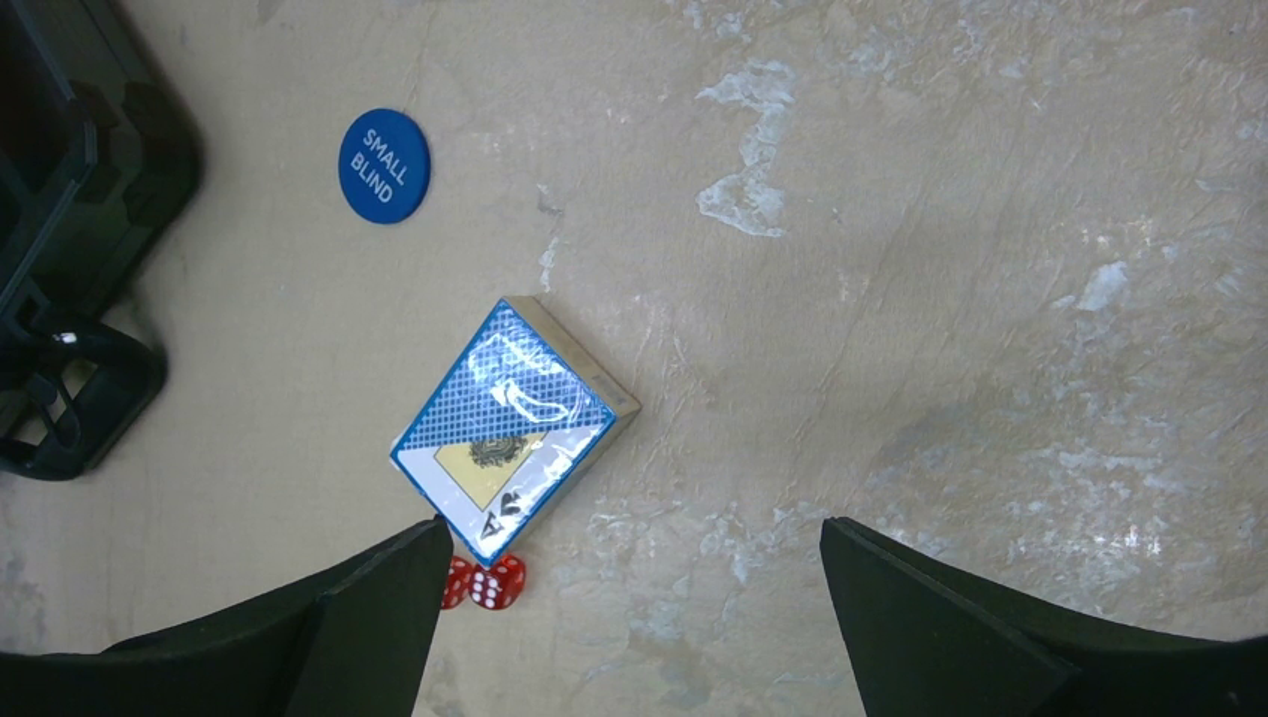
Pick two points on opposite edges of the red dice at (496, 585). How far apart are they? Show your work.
True size ≈ 2.4 cm
Edges: (471, 595), (525, 574)
Size in the image = √((525 − 471)² + (595 − 574)²) = 58 px
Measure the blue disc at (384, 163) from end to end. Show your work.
True size ≈ 4.8 cm
Edges: (384, 109), (384, 223)
Size in the image = 223 − 109 = 114 px
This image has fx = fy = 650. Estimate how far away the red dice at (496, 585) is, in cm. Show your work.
Distance = focal length × true size / size in the image = 650 × 2.4 / 58 = 26.9 cm
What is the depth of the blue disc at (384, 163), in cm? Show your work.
Distance = focal length × true size / size in the image = 650 × 4.8 / 114 = 27.4 cm
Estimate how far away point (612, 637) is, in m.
0.269
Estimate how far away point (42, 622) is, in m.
0.440
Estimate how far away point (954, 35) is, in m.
0.197
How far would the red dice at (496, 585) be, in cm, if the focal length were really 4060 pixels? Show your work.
Distance = focal length × true size / size in the image = 4060 × 2.4 / 58 = 168.0 cm
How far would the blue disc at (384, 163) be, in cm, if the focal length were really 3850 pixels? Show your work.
Distance = focal length × true size / size in the image = 3850 × 4.8 / 114 = 162.1 cm
